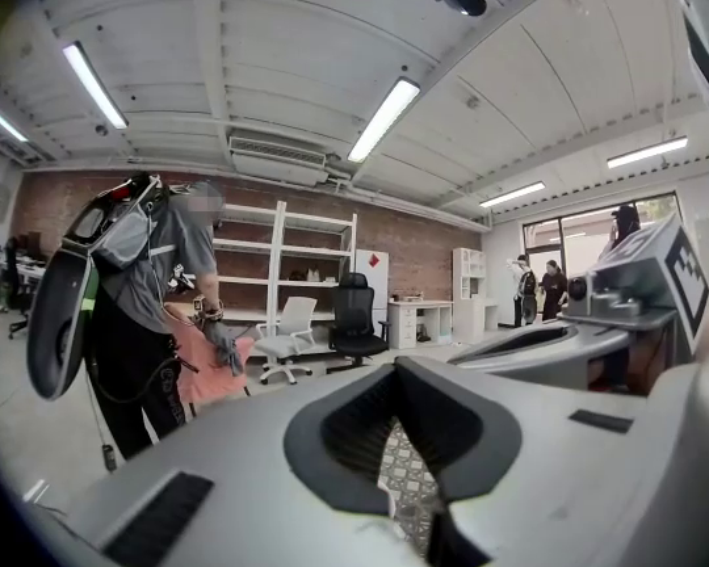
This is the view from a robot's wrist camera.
The distance from the camera to the spot at pixel (271, 133) is one hundred eighty-six centimetres.
In the real scene, the spot at pixel (500, 172) and the spot at pixel (415, 138) are separated by one hundred forty-four centimetres, point to point.
Along the camera's viewing axis, the spot at pixel (363, 255) is two hundred fifty-four centimetres out.
The image puts the spot at pixel (538, 185) at a depth of one hundred eighty centimetres.
The nearer to the camera, of the spot at pixel (415, 138) and the spot at pixel (279, 106), is the spot at pixel (279, 106).
Relative to the camera, the spot at pixel (444, 97) sits at a depth of one hundred twenty-two centimetres.
The actual distance between the spot at pixel (279, 106) and the spot at pixel (444, 97) is close to one hundred sixty centimetres.
